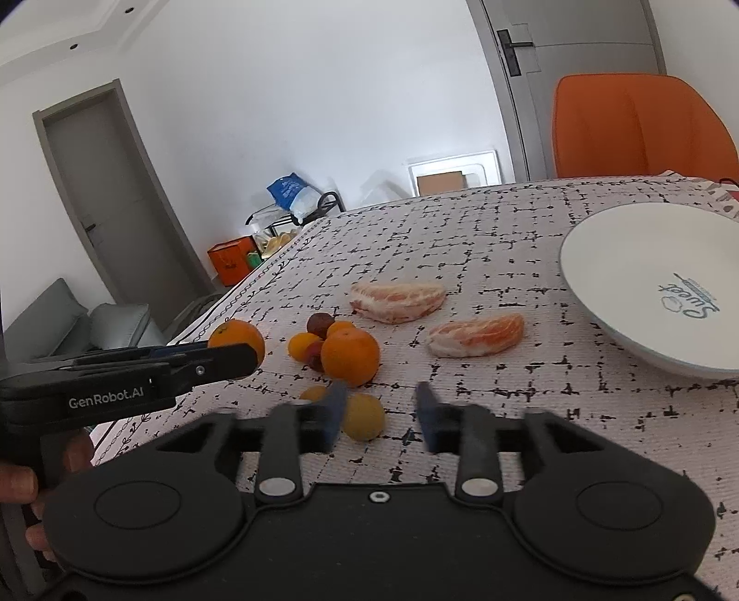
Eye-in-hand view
Tell me which of the small yellow fruit at (364, 416) and the white plate at (647, 259) is more distant from the lens.
Answer:
white plate
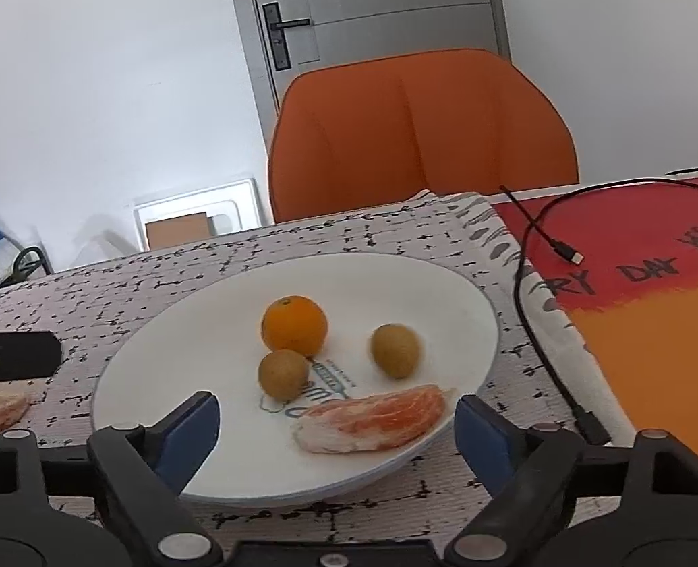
Tell me which of the peeled segment at (369, 420) and the spot at (555, 125) is more distant from the lens.
Answer:
spot at (555, 125)
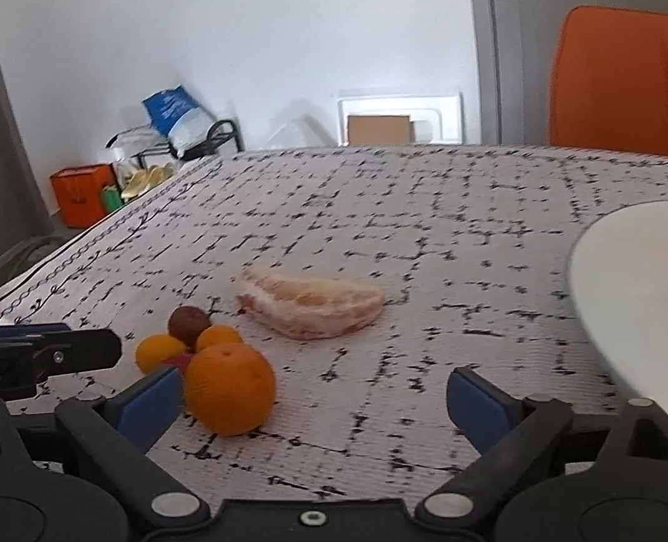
Tell me which of the spot at (532, 119) and the plate at (630, 247) is more distant from the lens.
Answer:
spot at (532, 119)
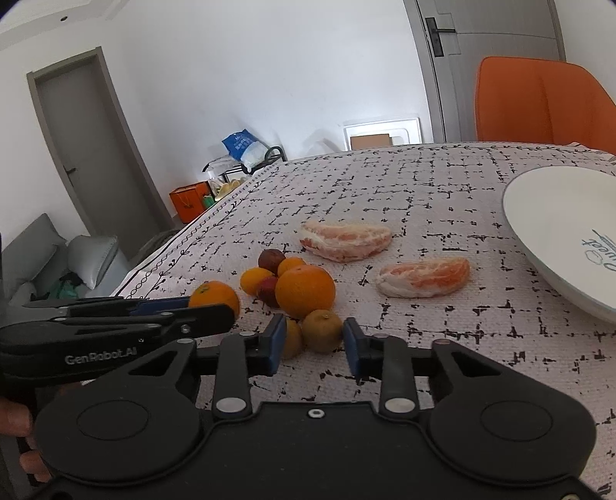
Tell me which of the spot at (146, 177) and the spot at (221, 412) is more distant from the lens.
Answer:
spot at (146, 177)
